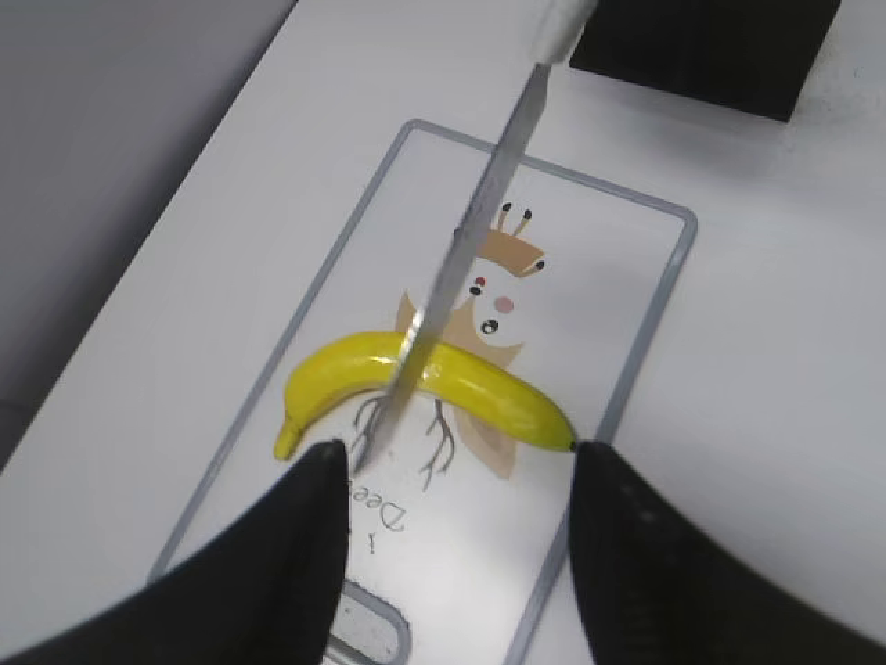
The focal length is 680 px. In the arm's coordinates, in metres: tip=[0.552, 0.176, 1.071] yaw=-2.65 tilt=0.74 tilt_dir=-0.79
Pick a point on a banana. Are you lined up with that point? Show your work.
Banana: pixel (357, 363)
Where the gripper would land if it went straight down: (580, 542)
Error right in the image: about -0.122 m
Error up in the image: about 0.100 m
Image right, in the arm's axes = (cos(yaw), sin(yaw)) = (cos(-2.65), sin(-2.65)) = (-0.882, -0.472)
Image up, in the arm's axes = (-sin(yaw), cos(yaw)) = (0.472, -0.882)
Move = error right * image right + error up * image up = -0.122 * (-0.882, -0.472) + 0.100 * (0.472, -0.882) = (0.155, -0.031) m
Target = tip + move = (0.552, 0.176) + (0.155, -0.031) = (0.707, 0.145) m
Length of the move = sqrt(0.155^2 + (-0.031)^2) = 0.158 m
Lined up (within 0.02 m)? 0.158 >= 0.02, so no
